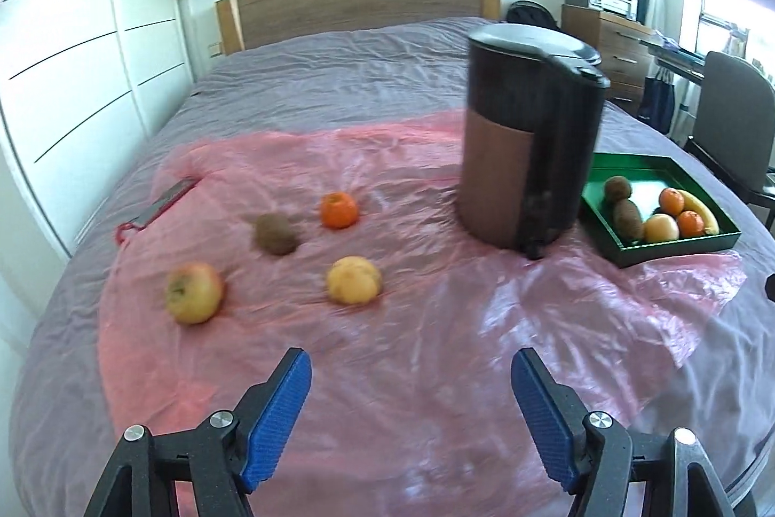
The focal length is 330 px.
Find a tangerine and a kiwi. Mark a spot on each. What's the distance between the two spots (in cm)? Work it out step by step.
Tangerine: pixel (340, 211), depth: about 38.5 cm
Kiwi: pixel (276, 233), depth: about 36.6 cm
Gap across the image: about 7.9 cm
Depth gap = 38.5 - 36.6 = 1.9 cm
Total distance = sqrt(gap across the image^2 + depth gap^2) = sqrt(7.9^2 + 1.9^2) = 8.1 cm
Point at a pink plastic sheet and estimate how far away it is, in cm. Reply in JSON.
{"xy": [406, 334], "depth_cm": 28.5}
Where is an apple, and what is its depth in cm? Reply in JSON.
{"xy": [194, 292], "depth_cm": 29.8}
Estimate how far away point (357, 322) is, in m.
0.300
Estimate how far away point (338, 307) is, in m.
0.319
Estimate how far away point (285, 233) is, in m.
0.368
